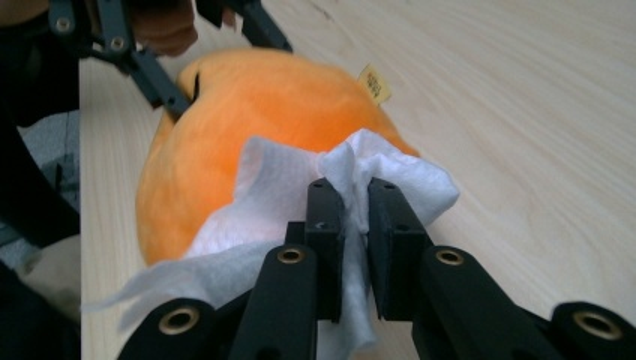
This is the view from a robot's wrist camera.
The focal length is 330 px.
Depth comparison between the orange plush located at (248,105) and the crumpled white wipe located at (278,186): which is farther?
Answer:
The orange plush.
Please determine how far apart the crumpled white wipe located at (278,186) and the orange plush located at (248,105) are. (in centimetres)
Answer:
4.3 cm.
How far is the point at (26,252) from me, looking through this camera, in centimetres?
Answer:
105.4 cm.
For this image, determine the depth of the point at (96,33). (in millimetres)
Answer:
160 mm.
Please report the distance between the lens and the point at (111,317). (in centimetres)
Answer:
17.6 cm.
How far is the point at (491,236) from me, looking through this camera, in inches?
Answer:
6.9 in.
